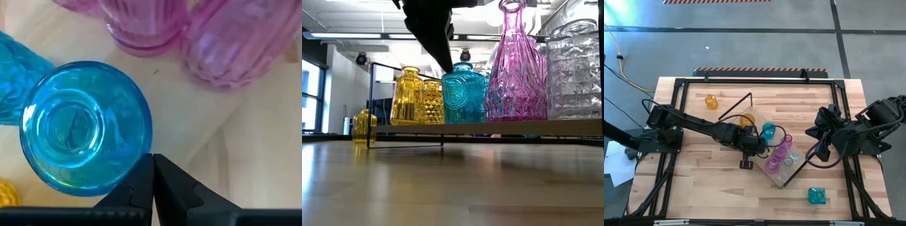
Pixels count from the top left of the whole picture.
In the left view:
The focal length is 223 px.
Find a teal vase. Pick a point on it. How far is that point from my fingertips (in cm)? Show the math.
Where the fingertips would meet: at (155, 163), depth ≈ 11.0 cm
Teal vase: at (86, 124), depth ≈ 11.6 cm
Forward = object depth - fingertip depth = 11.6 - 11.0 = 0.6 cm
Right of the fingertips ≈ -3.5 cm
Down from the fingertips ≈ -1.9 cm
Total distance = sqrt(forward^2 + right^2 + down^2) = sqrt(0.6^2 + (-3.5)^2 + (-1.9)^2) = 4.0 cm
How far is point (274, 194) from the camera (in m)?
0.21
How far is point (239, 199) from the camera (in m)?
0.22
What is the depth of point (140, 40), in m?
0.15
